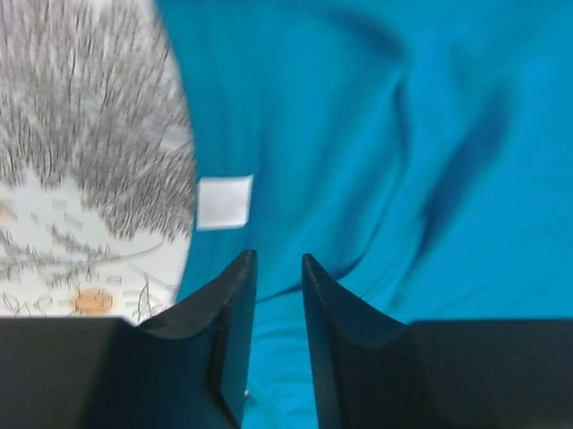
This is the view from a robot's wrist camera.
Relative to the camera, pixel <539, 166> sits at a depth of 17.6 cm.
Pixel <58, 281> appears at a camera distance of 17.9 cm.
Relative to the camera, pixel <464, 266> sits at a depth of 20.7 cm.
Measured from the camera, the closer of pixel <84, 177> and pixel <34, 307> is pixel <84, 177>.
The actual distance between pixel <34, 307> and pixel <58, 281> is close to 2.4 cm.
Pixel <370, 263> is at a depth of 19.9 cm.
